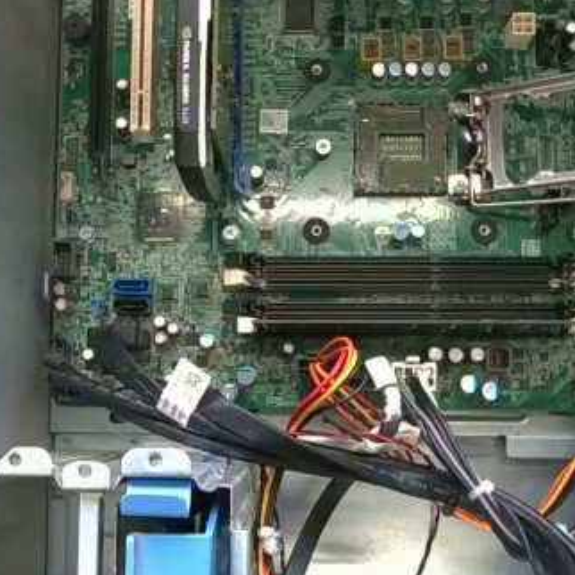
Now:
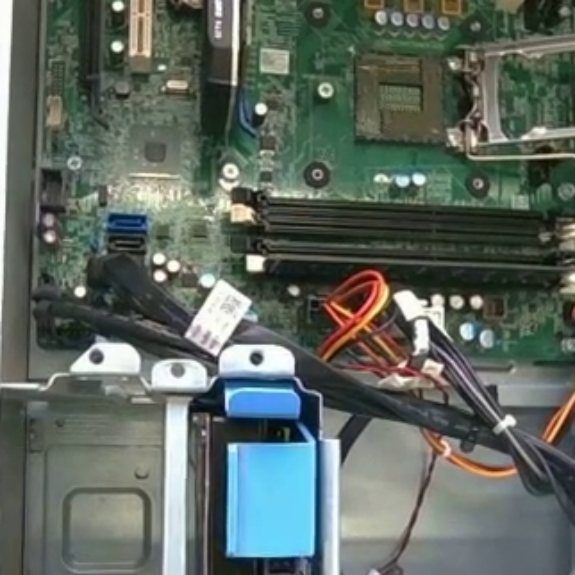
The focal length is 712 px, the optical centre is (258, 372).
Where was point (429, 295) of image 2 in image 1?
[427, 349]
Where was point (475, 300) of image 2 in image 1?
[476, 353]
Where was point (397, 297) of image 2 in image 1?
[368, 363]
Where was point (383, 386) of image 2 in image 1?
[358, 450]
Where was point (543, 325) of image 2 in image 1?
[556, 374]
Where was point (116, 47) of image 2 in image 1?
[121, 122]
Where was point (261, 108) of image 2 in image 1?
[256, 170]
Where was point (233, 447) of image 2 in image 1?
[131, 537]
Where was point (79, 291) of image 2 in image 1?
[88, 354]
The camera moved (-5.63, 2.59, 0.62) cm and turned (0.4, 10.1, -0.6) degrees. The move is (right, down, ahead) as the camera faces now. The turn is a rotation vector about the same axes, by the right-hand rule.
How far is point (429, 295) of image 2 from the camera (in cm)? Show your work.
In image 1: (427, 349)
Lens distortion: small
With the camera's turn undone = (427, 349) rotated by (-0.4, -10.1, 0.6) degrees = (299, 356)
Shift in x = 299 − 429 = -130 px
Pixels from centre = 299 − 258 = 41 px
Depth = (focal length × move right − pixels from centre × move ahead) / shift = (712 × (-5.63) − 41 × 0.62) / (-130) = (-4008.56 − 25.42) / (-130) = -4033.98 / (-130) = 31.0 cm
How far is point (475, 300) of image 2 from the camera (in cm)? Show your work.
In image 1: (476, 353)
Lens distortion: small
With the camera's turn undone = (476, 353) rotated by (-0.4, -10.1, 0.6) degrees = (345, 360)
Shift in x = 345 − 475 = -130 px
Pixels from centre = 345 − 258 = 87 px
Depth = (focal length × move right − pixels from centre × move ahead) / shift = (712 × (-5.63) − 87 × 0.62) / (-130) = (-4008.56 − 53.94) / (-130) = -4062.5 / (-130) = 31.2 cm
